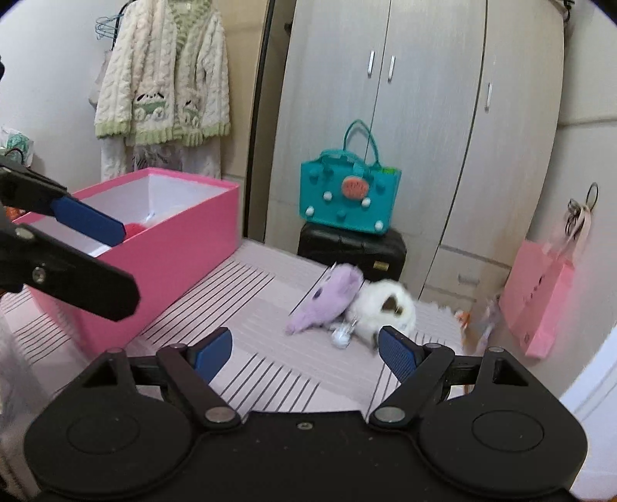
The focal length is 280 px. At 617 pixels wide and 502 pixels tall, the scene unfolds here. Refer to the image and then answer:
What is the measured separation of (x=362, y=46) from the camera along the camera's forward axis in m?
0.772

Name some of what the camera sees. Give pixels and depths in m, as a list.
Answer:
- pink box [173,247]: 0.295 m
- knit cardigan [161,77]: 0.761 m
- white plush [386,308]: 0.284 m
- purple plush [328,303]: 0.308 m

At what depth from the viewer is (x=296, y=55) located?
0.851m

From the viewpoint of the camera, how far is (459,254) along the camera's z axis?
100.9 cm

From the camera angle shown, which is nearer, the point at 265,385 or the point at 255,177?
the point at 265,385

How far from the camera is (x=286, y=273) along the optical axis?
16.79 inches

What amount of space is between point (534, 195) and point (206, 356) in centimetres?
117.9

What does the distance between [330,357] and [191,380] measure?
0.807 ft

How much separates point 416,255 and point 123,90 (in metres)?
1.232

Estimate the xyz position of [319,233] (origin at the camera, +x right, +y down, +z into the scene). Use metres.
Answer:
(0.049, -0.112, 0.914)

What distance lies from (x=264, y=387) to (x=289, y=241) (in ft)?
3.230

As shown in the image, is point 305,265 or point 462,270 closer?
point 305,265

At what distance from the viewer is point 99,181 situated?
1.255 m

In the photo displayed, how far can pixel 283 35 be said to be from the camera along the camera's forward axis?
1.011m

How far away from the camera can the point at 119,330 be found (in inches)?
9.49

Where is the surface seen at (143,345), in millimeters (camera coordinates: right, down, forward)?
(-170, 82, 261)

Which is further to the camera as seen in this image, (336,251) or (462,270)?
(462,270)

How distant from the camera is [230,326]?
31.4cm
